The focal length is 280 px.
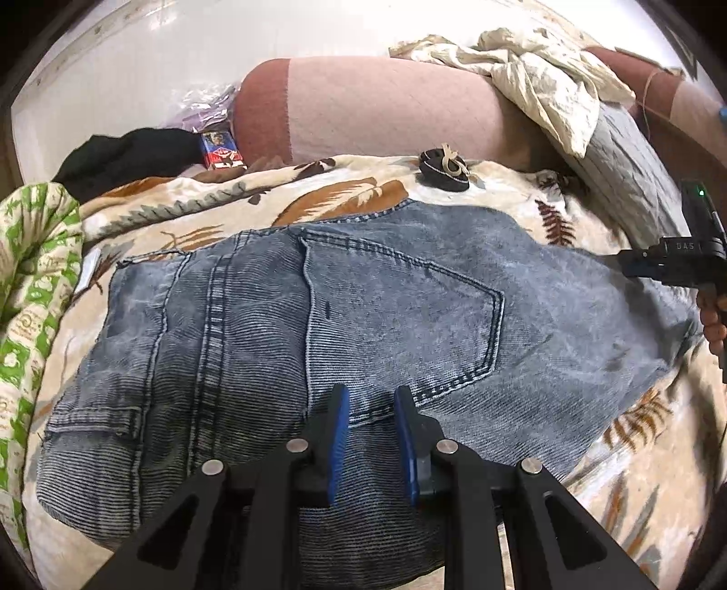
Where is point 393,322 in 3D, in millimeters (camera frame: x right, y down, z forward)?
(14, 2, 149)

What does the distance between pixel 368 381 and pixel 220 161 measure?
17.25 inches

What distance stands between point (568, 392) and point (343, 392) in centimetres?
12.4

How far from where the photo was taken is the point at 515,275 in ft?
0.586

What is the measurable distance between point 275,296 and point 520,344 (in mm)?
139

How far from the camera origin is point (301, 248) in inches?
5.97

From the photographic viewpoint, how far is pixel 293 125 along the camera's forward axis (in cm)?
34.8

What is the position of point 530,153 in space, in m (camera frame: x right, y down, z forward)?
(0.335, -0.339, 0.422)

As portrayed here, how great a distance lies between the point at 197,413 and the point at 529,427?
0.491ft

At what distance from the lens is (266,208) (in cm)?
27.9

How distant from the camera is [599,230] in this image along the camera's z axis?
32.3 cm

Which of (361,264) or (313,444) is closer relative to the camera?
(313,444)

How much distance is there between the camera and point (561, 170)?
428 millimetres

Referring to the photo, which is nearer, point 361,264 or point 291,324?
point 291,324

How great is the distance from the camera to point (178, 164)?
1.067 feet

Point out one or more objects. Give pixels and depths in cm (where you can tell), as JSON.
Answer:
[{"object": "black bow clip", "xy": [443, 170], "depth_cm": 31.2}, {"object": "small box", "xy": [221, 150], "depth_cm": 36.0}, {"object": "black garment", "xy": [127, 150]}, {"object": "pink bolster", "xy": [386, 109], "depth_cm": 35.4}, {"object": "green-patterned quilt", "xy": [32, 282]}, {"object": "crumpled cream cloth", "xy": [523, 59]}]

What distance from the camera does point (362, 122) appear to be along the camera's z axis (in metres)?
0.360

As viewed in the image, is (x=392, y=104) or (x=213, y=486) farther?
(x=392, y=104)
